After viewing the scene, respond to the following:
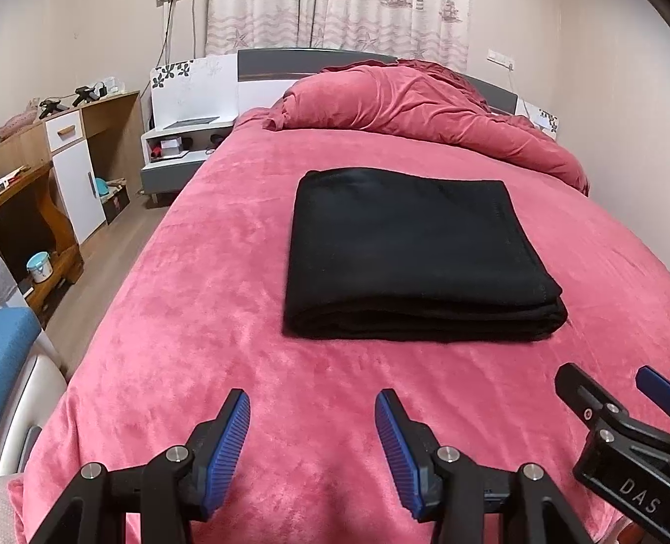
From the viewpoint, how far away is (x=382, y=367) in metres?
0.253

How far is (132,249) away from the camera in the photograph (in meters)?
1.233

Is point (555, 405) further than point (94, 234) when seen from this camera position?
No

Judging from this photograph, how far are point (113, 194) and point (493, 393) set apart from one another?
6.483ft

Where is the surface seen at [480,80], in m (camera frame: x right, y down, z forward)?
(1.031, -1.386, 1.664)

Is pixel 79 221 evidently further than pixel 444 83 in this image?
No

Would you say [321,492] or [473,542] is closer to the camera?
[473,542]

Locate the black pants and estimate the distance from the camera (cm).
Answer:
(422, 254), 27.6 cm

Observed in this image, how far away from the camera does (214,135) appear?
5.274ft

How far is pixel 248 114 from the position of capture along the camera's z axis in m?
1.451

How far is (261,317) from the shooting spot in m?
0.285

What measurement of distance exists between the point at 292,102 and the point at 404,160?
0.536m

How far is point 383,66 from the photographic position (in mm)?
1453

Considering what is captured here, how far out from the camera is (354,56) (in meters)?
1.520

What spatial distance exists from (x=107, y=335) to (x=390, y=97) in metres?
1.224

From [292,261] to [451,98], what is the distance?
1.455 meters

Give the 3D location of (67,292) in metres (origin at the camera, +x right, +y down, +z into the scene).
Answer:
(-1.159, 0.041, 0.950)

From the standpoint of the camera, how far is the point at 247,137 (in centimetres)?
96.8
